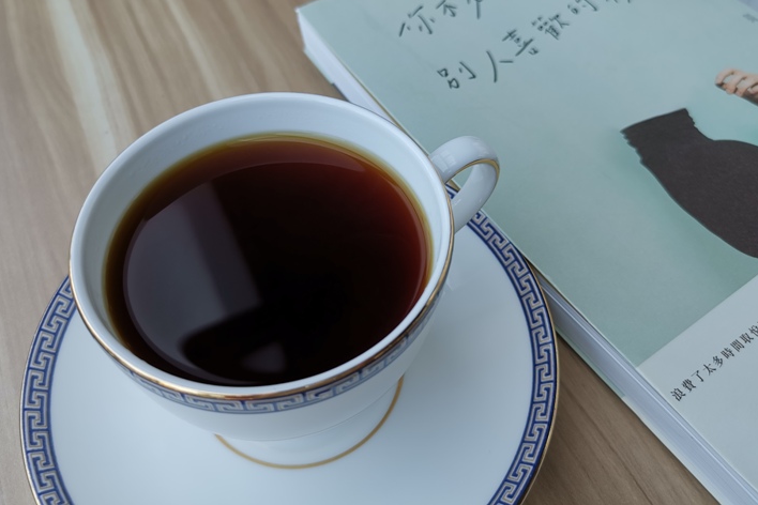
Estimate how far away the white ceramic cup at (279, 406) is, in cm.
15.5
